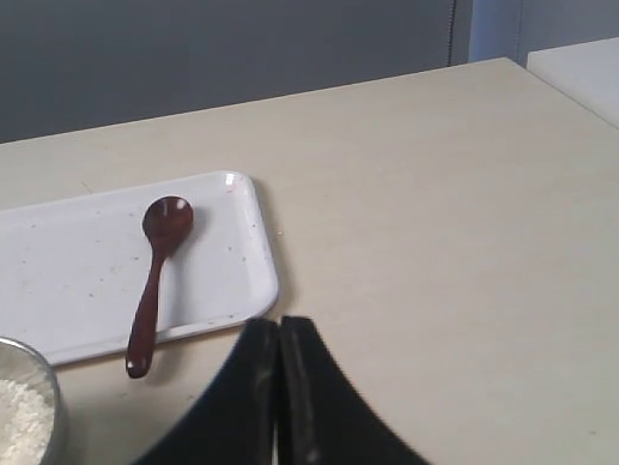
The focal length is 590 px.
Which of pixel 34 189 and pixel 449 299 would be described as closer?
pixel 449 299

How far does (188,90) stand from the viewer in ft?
2.799

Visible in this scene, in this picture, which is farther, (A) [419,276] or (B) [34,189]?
(B) [34,189]

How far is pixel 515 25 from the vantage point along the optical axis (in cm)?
91.3

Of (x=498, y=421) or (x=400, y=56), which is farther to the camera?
(x=400, y=56)

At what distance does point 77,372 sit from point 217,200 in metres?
0.196

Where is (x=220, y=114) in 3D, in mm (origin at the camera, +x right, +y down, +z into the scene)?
(-102, -136, 670)

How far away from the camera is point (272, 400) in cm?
8.8

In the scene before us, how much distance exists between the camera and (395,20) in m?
0.890

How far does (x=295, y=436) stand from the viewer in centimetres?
7.8

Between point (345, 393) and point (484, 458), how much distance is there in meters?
0.247

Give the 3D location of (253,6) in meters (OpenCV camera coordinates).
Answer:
(-0.079, -0.318, 0.815)

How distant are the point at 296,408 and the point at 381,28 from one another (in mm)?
879

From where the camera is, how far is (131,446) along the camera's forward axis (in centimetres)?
32.4

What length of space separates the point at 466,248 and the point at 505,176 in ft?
0.350

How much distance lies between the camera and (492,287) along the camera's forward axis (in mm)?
403

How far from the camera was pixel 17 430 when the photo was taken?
286 millimetres
